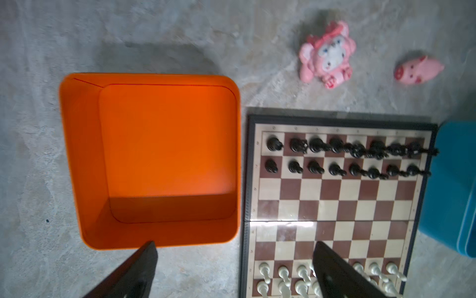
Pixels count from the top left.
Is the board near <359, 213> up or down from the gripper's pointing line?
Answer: down
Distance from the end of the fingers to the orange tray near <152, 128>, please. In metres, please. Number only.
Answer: 0.193
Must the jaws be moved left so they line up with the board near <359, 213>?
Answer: No
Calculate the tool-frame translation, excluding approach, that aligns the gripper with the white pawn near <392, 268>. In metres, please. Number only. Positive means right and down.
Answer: (0.261, 0.192)
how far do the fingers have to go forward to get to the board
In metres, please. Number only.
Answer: 0.129
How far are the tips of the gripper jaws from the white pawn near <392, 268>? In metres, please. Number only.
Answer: 0.340
